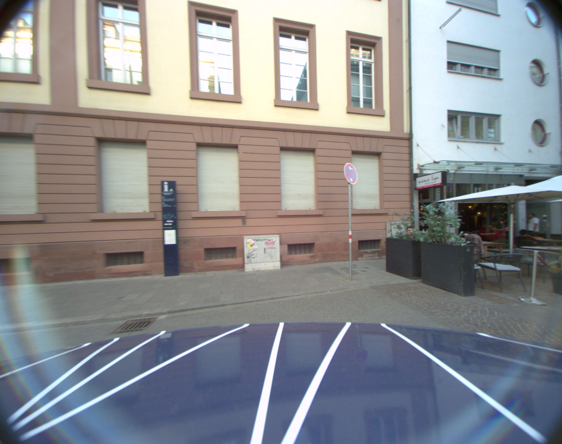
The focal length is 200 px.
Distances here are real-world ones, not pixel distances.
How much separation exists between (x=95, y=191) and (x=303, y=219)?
6300 millimetres

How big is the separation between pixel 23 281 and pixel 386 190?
1145 centimetres

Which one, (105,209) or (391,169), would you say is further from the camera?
(391,169)

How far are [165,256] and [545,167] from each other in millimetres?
14333

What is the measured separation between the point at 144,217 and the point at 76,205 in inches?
67.3

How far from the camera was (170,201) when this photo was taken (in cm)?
569

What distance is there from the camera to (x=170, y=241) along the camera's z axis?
5.75m

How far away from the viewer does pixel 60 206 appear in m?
5.42

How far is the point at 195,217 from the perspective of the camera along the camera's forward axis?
240 inches

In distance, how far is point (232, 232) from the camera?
20.9 feet

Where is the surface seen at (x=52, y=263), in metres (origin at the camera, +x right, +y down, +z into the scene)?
(-6.23, 1.06, 5.35)

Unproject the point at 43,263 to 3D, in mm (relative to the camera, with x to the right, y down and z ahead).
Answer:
(-6430, 1048, 5320)

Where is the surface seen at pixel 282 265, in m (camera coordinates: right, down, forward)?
(0.00, 1.38, 6.67)

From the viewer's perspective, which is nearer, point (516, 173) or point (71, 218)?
point (71, 218)

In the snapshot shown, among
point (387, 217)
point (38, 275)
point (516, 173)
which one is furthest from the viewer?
point (516, 173)

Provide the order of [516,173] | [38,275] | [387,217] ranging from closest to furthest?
[38,275] → [387,217] → [516,173]

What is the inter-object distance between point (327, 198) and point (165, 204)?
513 centimetres

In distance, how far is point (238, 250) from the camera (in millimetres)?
6357

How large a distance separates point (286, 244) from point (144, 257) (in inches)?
170

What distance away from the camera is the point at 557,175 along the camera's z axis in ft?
30.8

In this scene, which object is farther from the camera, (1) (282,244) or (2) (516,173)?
(2) (516,173)

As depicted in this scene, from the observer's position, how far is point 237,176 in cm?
655

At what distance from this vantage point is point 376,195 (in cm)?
770
